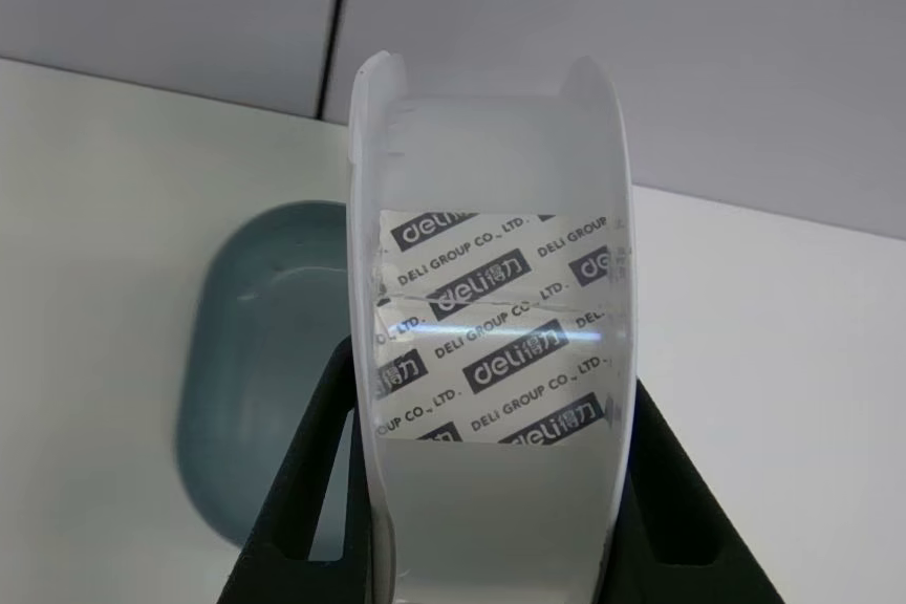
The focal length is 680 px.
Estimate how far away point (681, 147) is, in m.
0.292
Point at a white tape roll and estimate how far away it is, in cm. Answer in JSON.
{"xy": [491, 216], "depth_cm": 8.5}
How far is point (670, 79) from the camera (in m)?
0.244
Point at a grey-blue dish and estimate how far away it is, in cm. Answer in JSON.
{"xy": [272, 321], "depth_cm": 27.4}
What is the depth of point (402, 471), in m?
0.082
